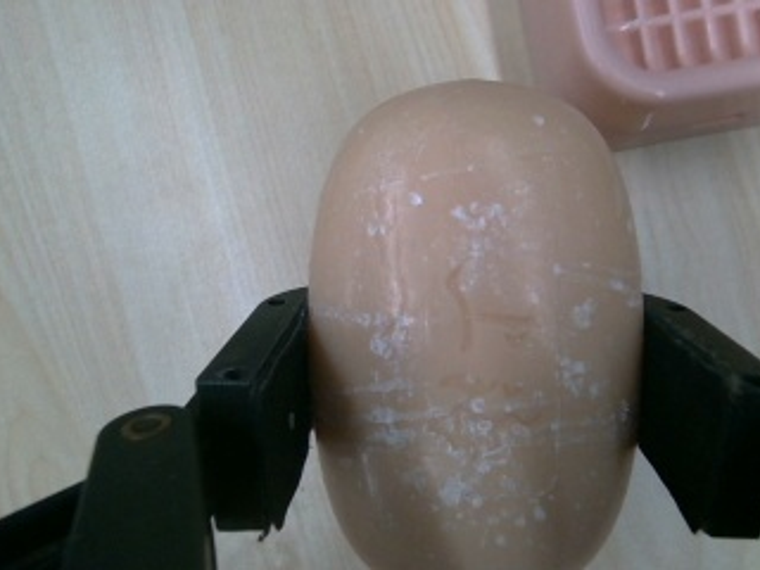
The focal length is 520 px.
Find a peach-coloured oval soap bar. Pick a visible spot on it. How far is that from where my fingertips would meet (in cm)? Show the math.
Where the fingertips would meet: pixel (458, 314), depth ≈ 11.2 cm
Peach-coloured oval soap bar: pixel (476, 295), depth ≈ 7.1 cm
Forward = object depth - fingertip depth = 7.1 - 11.2 = -4.1 cm
Right of the fingertips ≈ -0.1 cm
Down from the fingertips ≈ -0.5 cm
Straight-line distance = √(forward² + right² + down²) = √((-4.1)² + (-0.1)² + (-0.5)²) = 4.1 cm
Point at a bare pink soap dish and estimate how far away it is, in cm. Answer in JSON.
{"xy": [675, 67], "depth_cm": 12.3}
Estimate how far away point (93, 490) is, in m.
0.054
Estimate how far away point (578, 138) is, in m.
0.080
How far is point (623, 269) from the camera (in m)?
0.079
